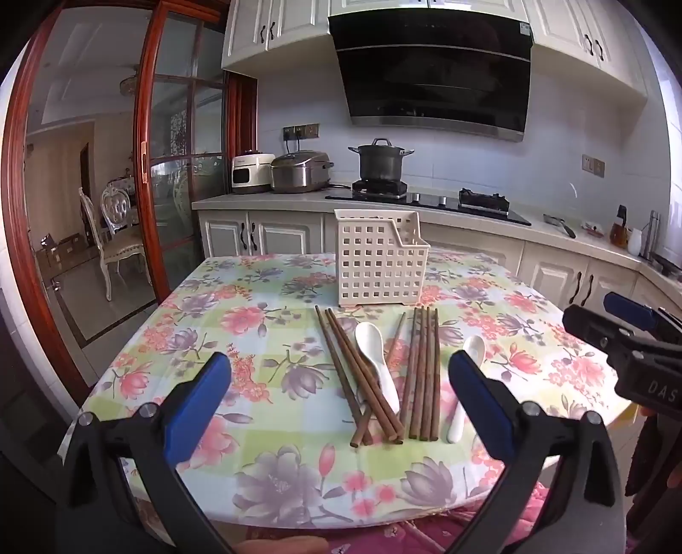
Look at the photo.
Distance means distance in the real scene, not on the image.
From pixel 553,299 to pixel 233,186 it is 64.5 inches.
Seen from the camera, pixel 553,299 lies at a depth of 29.1 inches.
The straight-line distance between pixel 553,324 and pixel 136,168 is 65.6 inches.
The depth of pixel 136,168 minus the depth of pixel 400,492 comes out to 30.7 inches.
The depth of pixel 294,194 minus the depth of pixel 291,277 comes out to 26.8 inches.
